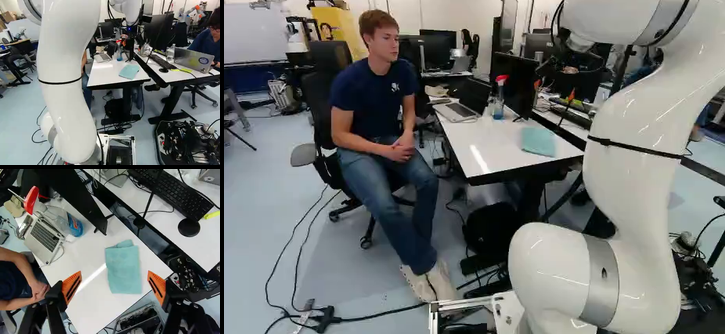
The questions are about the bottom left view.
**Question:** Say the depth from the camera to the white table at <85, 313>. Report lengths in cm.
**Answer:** 45.6

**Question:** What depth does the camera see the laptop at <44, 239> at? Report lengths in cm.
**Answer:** 56.9

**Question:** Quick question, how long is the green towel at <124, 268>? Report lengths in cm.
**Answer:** 26.2

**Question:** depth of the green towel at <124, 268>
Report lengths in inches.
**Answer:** 16.2

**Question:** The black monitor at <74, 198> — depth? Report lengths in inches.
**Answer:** 7.9

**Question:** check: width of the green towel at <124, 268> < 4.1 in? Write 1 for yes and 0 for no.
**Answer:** 0

